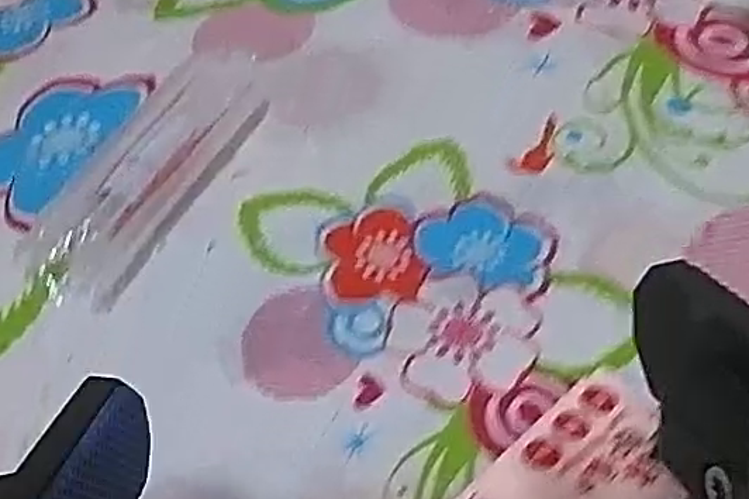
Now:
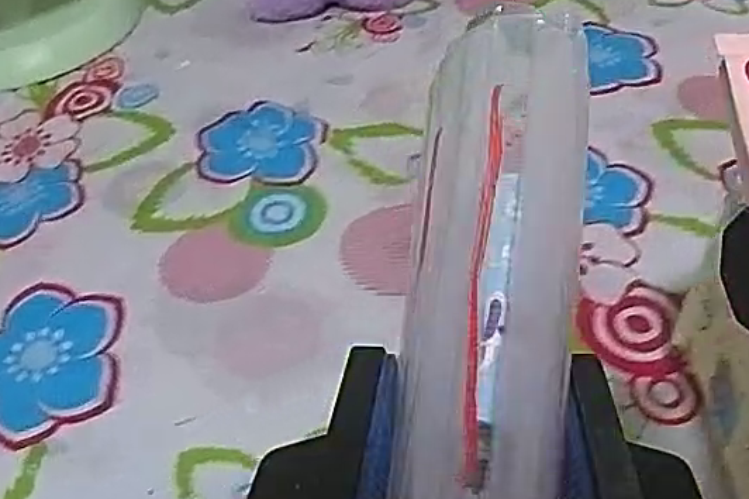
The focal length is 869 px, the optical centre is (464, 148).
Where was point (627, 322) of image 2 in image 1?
[711, 39]
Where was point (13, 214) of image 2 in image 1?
[18, 31]
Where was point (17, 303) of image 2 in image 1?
[32, 102]
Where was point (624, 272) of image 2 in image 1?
[695, 0]
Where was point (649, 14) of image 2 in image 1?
out of view
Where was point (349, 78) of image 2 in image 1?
out of view
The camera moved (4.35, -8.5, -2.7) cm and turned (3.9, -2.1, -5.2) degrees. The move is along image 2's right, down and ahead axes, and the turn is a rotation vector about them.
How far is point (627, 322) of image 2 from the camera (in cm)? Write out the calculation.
Match in image 1: (711, 39)
Lens distortion: too large to triangulate
Depth by eye ≈ 36.2 cm
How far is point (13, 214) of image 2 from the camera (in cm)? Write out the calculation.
Match in image 1: (18, 31)
Lens distortion: too large to triangulate
Depth by eye ≈ 42.1 cm
